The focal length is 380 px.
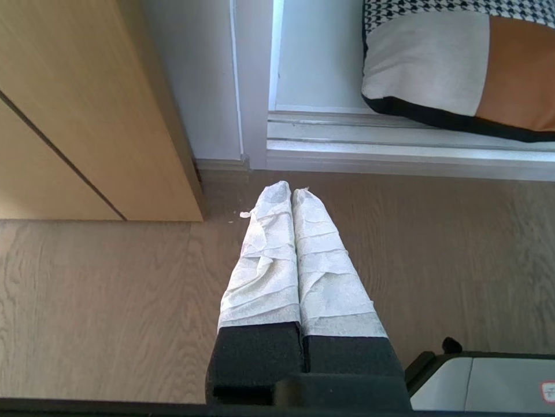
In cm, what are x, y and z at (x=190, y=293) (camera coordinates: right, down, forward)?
(-16.2, 15.8, 68.6)

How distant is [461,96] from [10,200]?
2.574 ft

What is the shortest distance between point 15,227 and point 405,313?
76.5cm

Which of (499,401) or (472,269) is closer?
(499,401)

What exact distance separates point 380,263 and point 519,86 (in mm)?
387

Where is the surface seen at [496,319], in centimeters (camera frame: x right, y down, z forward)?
(40.4, 20.6, 71.4)

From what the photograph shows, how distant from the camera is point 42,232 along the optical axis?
0.698 metres

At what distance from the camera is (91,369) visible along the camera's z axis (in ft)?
2.068

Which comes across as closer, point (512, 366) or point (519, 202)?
point (512, 366)

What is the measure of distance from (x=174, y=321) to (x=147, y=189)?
0.833 ft

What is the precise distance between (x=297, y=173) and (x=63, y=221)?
480 mm

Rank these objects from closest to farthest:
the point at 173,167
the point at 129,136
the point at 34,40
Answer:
the point at 34,40 → the point at 129,136 → the point at 173,167

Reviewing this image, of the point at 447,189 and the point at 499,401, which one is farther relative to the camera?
the point at 447,189

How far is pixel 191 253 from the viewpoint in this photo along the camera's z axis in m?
0.712

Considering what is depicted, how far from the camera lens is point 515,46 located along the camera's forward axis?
0.678 m

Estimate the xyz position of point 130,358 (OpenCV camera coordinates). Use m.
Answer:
(-0.259, 0.266, 0.641)

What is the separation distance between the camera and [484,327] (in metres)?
0.707

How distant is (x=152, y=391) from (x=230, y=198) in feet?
1.253

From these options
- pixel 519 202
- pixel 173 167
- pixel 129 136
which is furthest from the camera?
pixel 519 202

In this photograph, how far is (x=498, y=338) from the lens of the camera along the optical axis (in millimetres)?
702

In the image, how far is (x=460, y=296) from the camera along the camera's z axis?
725 mm

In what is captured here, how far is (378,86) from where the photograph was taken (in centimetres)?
65.3

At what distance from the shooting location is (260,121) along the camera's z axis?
0.628 meters
